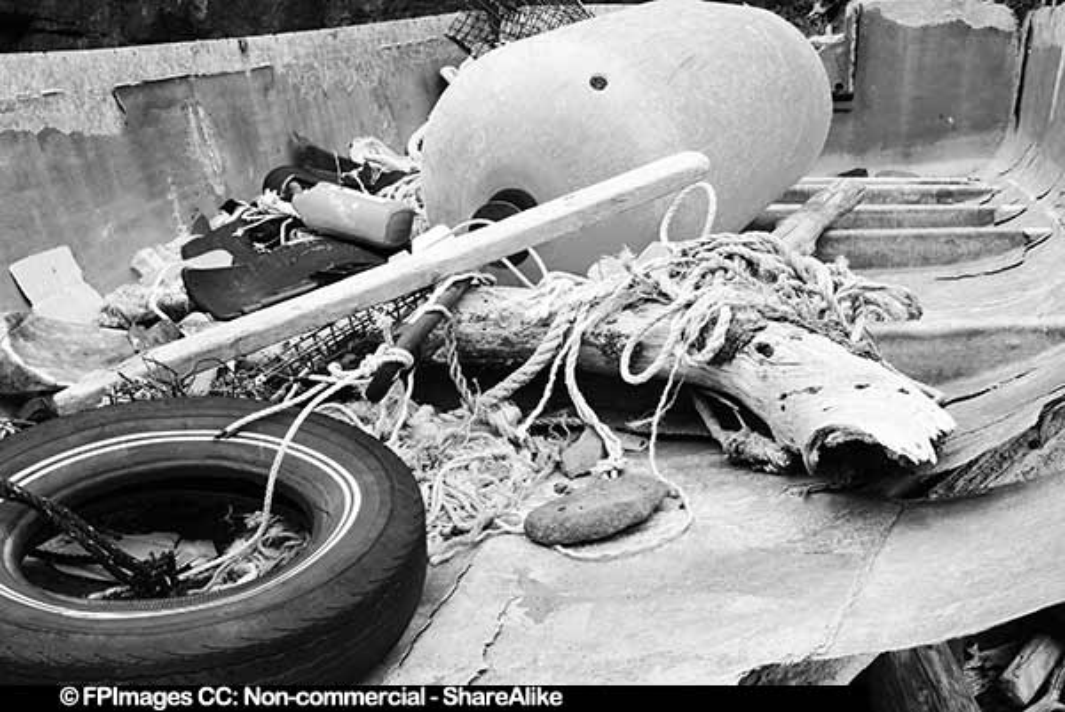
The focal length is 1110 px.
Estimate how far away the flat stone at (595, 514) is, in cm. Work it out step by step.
Edges: (526, 537), (666, 484)
Physical span ~ 34.0 cm
Span in the image = sqrt((666 - 526)**2 + (537 - 484)**2) = 150 px
Depth = focal length * physical span / span in the image = 1110 * 34.0 / 150 = 251.6 cm
